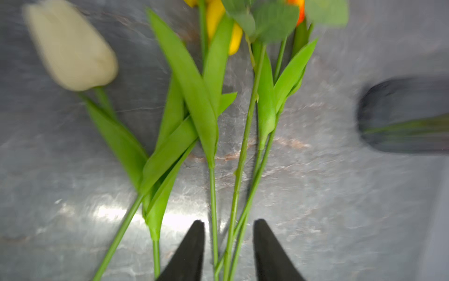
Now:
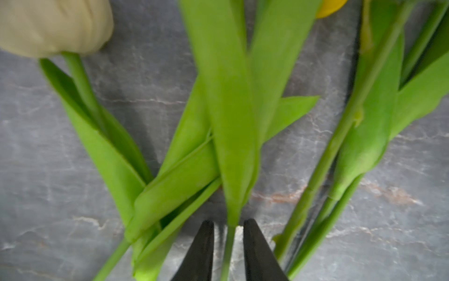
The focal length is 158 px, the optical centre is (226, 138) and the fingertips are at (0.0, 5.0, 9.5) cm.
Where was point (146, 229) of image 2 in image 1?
[152, 185]
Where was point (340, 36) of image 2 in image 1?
[243, 60]
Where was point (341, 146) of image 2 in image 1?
[257, 118]
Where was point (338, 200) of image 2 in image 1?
[264, 150]
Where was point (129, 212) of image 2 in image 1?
[137, 177]
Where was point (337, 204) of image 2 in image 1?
[264, 154]
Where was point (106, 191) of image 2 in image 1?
[116, 173]
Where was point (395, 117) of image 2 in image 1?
[276, 99]
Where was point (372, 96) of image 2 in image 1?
[262, 90]
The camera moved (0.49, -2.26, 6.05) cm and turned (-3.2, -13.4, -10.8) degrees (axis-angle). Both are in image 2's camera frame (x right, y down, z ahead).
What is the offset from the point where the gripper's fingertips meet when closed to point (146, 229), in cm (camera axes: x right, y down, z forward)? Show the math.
Match in image 1: (152, 185)
Lens distortion: small
Corrected for the turn = (152, 185) rotated by (3.2, 13.4, 10.8) degrees = (188, 162)
Shift in y = 162 - 229 = -67 px
Pixels from centre = 162 - 138 = 24 px
Depth = (focal length * move down - pixels from centre * move ahead) / shift = (158 * (-2.26) - 24 * 6.05) / (-67) = (-357.08 - 145.2) / (-67) = -502.28 / (-67) = 7.5 cm
Right of the camera ~ -3.8 cm
Down from the camera ~ 4.1 cm
From the fingertips = (right, down, depth) - fingertips = (-3.8, 4.1, 7.5) - (0.0, 5.0, 9.5) = (-3.8, -0.9, -2.0) cm
Would the fingertips close on that exact spot? no
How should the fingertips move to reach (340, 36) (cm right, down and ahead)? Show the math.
Match in image 1: (243, 60)
Lens distortion: small, but non-square pixels can throw off triangulation
Depth by eye ~ 8.5 cm
Right of the camera ~ 6.2 cm
Down from the camera ~ -5.2 cm
From the fingertips = (right, down, depth) - fingertips = (6.2, -5.2, 8.5) - (0.0, 5.0, 9.5) = (6.2, -10.2, -1.0) cm
Would the fingertips close on that exact spot? no
